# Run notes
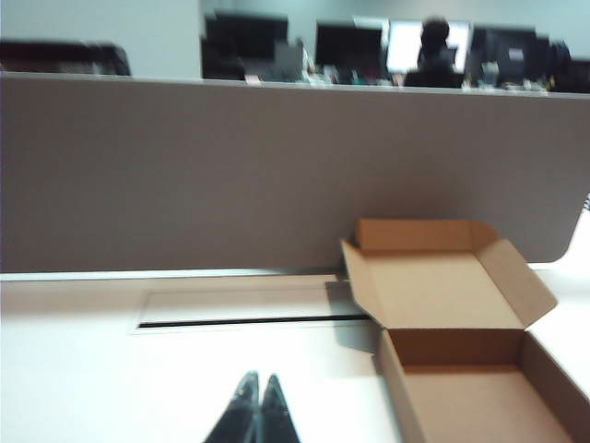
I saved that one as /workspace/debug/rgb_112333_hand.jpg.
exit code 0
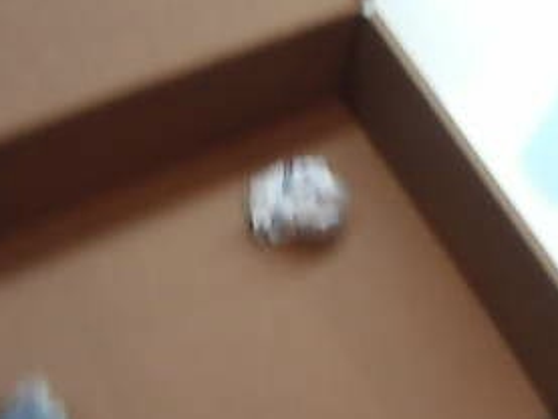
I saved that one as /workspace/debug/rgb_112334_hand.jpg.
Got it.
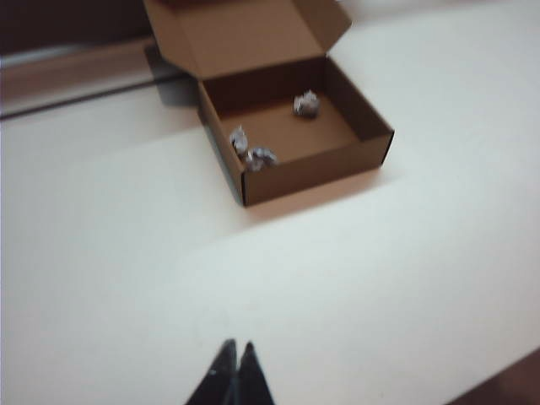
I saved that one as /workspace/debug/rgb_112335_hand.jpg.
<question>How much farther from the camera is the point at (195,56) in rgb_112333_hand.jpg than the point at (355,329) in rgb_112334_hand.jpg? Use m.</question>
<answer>1.852</answer>
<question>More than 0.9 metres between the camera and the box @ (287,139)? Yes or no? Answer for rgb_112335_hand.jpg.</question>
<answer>No.</answer>
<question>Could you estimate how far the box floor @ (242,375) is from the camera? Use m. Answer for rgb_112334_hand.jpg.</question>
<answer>0.348</answer>
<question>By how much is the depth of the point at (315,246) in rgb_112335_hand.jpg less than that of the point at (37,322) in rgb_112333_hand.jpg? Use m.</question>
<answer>0.189</answer>
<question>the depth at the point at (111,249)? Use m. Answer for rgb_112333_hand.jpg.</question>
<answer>0.716</answer>
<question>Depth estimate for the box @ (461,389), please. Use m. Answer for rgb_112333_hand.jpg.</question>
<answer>0.549</answer>
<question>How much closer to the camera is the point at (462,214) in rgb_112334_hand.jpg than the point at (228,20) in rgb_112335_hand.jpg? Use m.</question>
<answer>0.252</answer>
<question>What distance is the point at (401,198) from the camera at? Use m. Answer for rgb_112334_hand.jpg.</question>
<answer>0.386</answer>
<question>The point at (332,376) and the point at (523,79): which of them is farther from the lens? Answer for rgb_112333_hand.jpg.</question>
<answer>point at (523,79)</answer>
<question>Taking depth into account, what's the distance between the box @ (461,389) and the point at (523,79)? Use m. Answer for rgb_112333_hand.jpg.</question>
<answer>4.096</answer>
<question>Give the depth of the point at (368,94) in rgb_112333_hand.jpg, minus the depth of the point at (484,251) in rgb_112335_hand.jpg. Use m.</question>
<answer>0.192</answer>
